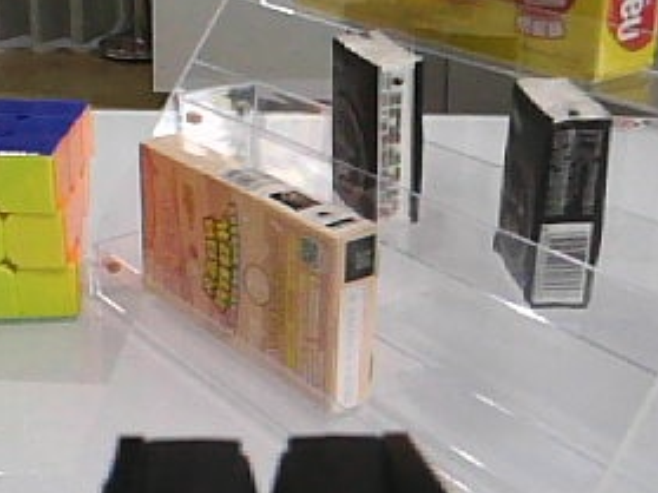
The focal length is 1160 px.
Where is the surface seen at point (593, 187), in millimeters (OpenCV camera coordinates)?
(93, -21, 419)

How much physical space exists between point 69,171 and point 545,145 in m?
0.256

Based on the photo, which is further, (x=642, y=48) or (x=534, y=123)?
(x=642, y=48)

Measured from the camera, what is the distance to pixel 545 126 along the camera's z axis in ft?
1.352

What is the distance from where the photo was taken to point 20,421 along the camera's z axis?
1.618ft

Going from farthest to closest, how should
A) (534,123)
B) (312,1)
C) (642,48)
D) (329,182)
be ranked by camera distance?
(312,1) > (329,182) > (642,48) > (534,123)

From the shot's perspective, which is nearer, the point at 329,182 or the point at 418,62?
the point at 418,62

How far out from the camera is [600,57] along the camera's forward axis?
46.2 cm

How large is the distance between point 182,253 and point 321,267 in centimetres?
10.9

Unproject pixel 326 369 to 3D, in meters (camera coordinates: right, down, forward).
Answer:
(-0.001, 0.051, 0.491)

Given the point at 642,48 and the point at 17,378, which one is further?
the point at 17,378

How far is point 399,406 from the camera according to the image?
1.689 feet

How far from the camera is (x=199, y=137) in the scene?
22.80 inches

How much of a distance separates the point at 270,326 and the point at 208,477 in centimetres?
41.0

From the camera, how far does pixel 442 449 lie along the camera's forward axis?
0.486m

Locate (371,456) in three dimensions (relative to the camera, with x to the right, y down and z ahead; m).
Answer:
(0.004, 0.020, 0.113)

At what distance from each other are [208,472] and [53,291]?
476 millimetres

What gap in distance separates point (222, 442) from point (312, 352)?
38.6 centimetres

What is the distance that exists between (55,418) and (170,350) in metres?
0.074

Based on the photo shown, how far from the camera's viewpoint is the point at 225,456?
109 mm

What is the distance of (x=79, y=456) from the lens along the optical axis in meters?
0.471

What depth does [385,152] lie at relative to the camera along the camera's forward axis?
49.4 centimetres

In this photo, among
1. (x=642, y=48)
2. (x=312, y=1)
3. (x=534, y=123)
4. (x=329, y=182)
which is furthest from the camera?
(x=312, y=1)
